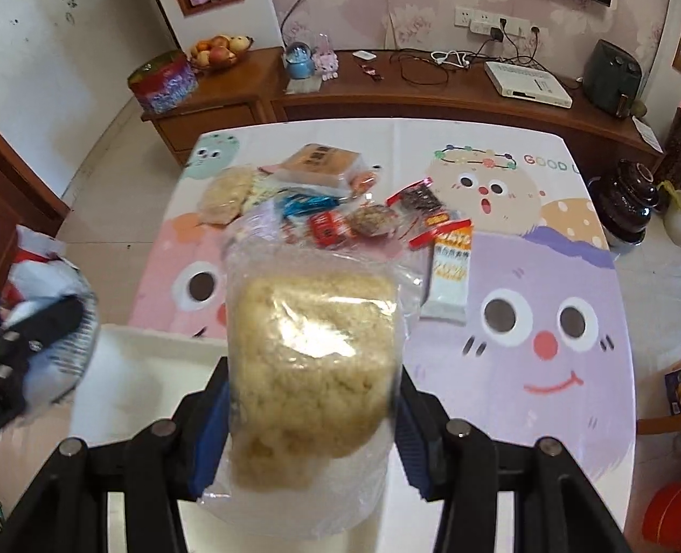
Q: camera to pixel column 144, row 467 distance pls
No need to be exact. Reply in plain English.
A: 5 cm or so.
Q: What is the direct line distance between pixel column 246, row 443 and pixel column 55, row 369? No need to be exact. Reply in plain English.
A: Straight line: 11 cm.
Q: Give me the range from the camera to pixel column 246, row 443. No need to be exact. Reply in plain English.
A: Approximately 10 cm.
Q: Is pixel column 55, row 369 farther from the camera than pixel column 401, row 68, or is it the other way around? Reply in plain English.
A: Pixel column 401, row 68.
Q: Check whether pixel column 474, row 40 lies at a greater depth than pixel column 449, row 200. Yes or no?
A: Yes
